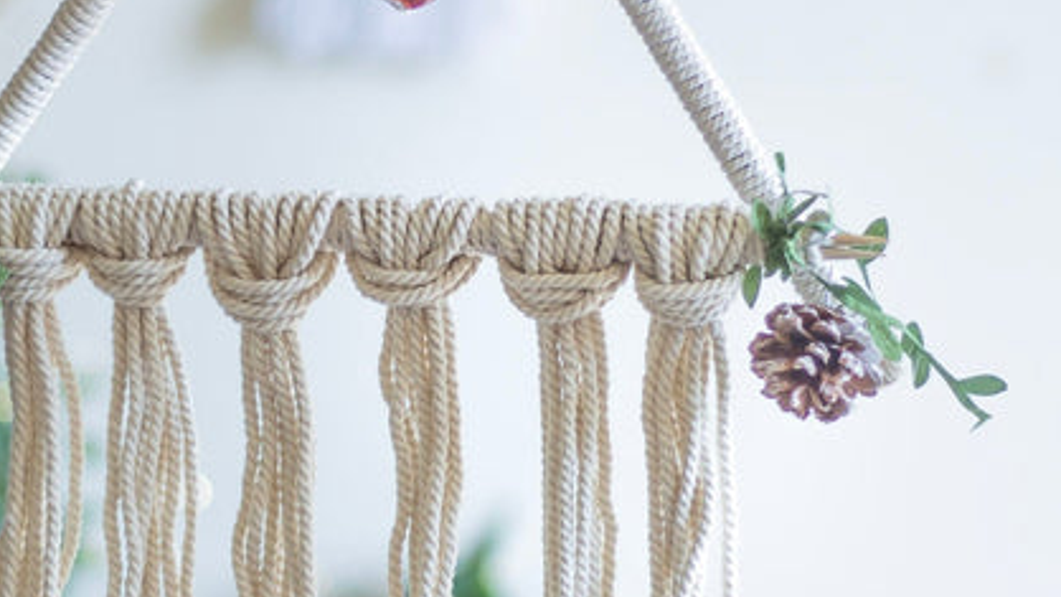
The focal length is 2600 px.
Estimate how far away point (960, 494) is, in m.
1.177
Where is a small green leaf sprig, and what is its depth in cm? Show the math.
Pixel: (856, 295)
Edges: (757, 201), (988, 412)
Apparent span = √((988 − 757)² + (412 − 201)²) = 313 px
Real span ≈ 8.9 cm
Depth = focal length × real span / apparent span = 2600 × 8.9 / 313 = 73.9 cm
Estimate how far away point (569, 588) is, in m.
0.761
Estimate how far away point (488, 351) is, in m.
1.160
